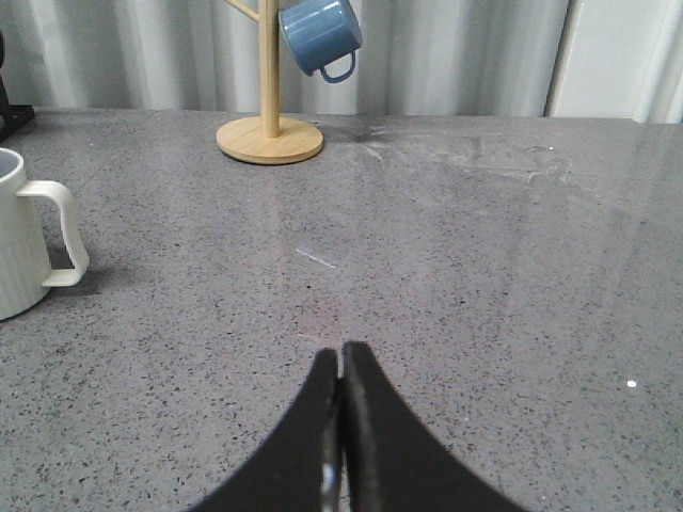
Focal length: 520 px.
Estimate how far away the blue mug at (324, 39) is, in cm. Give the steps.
Physical size ≈ 7.2 cm
Edge pixels: (292, 53), (358, 26)
Size in the image = √((358 - 292)² + (53 - 26)²) = 71 px
Distance = focal length · physical size / size in the image = 520 · 7.2 / 71 = 52.7 cm
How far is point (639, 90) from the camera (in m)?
0.732
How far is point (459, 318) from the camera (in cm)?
36.7
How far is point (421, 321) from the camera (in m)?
0.364
